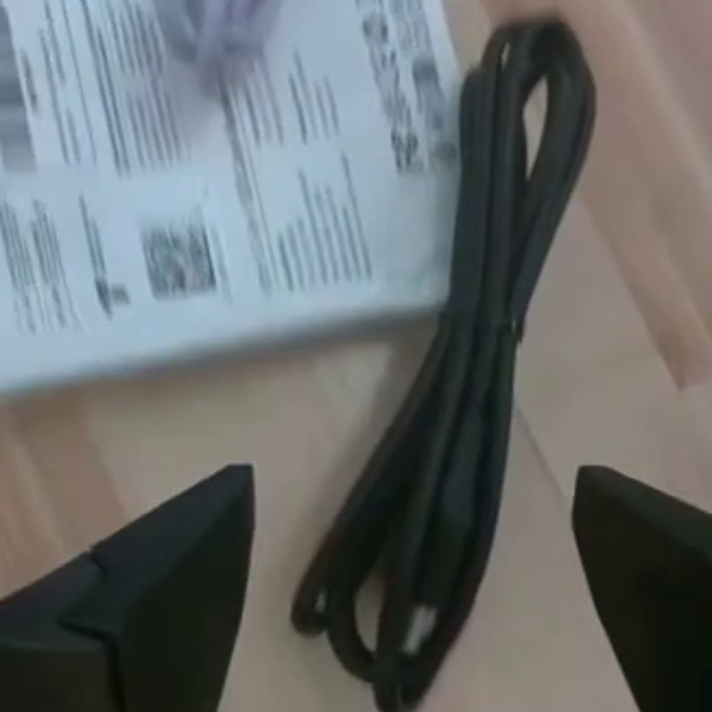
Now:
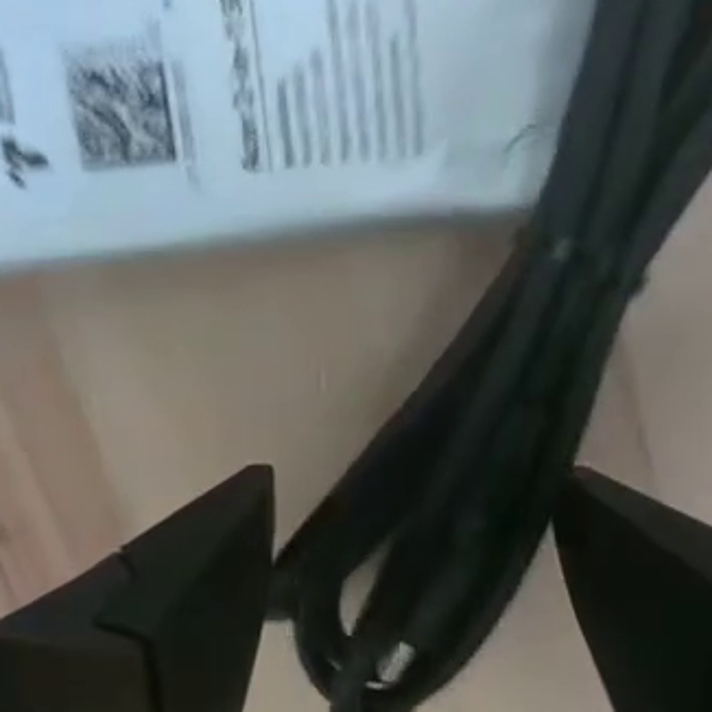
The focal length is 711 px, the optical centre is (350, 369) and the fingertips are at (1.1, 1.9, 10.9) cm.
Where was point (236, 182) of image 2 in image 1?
[257, 302]
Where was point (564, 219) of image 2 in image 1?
[470, 293]
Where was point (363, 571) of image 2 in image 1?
[370, 583]
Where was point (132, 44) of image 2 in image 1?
[184, 218]
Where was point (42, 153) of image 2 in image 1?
[123, 289]
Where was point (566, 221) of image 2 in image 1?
[472, 294]
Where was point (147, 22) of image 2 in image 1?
[194, 205]
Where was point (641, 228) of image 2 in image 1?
[515, 295]
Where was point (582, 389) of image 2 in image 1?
[503, 404]
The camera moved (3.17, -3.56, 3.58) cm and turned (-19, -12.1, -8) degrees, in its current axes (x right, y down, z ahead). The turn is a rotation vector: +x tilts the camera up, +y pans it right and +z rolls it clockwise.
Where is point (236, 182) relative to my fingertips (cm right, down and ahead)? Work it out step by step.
Match in image 1: (257, 302)
Lens distortion: small
Corrected for the turn = (257, 302) rotated by (19, 12.1, 8) degrees = (436, 45)
Shift in x = 436 − 236 = 200 px
Pixels from centre = 436 − 350 = 86 px
Depth = (focal length × move right − pixels from centre × move ahead) ÷ shift = (711 × 3.17 − 86 × 3.58) ÷ 200 = (2253.87 − 307.88) ÷ 200 = 1945.99 ÷ 200 = 9.7 cm
Right of the camera = (x − centre x) × depth ÷ focal length = (236 − 350) × 9.7 ÷ 711 = -1.6 cm
Down from the camera = (y − centre y) × depth ÷ focal length = (182 − 369) × 9.7 ÷ 711 = -2.6 cm
Offset = (right, down, depth) − fingertips = (-1.6, -2.6, 9.7) − (1.1, 1.9, 10.9) = (-2.7, -4.5, -1.2) cm
If I closed now, would that point be between the fingertips? no
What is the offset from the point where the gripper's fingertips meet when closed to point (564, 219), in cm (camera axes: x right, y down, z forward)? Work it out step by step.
Match in image 1: (470, 293)
Lens distortion: small
Corrected for the turn = (470, 293) rotated by (19, 12.1, 8) degrees = (684, 55)
Shift in y = 55 − 219 = -164 px
Pixels from centre = 55 − 369 = -314 px
Depth = (focal length × move down − pixels from centre × move ahead) ÷ shift = (711 × (-3.56) − (-314) × 3.58) ÷ (-164) = (-2531.16 − (-1124.12)) ÷ (-164) = -1407.04 ÷ (-164) = 8.6 cm
Right of the camera = (x − centre x) × depth ÷ focal length = (564 − 350) × 8.6 ÷ 711 = 2.6 cm
Down from the camera = (y − centre y) × depth ÷ focal length = (219 − 369) × 8.6 ÷ 711 = -1.8 cm
Offset = (right, down, depth) − fingertips = (2.6, -1.8, 8.6) − (1.1, 1.9, 10.9) = (1.5, -3.7, -2.3) cm
If I closed now, would that point be between the fingertips? no
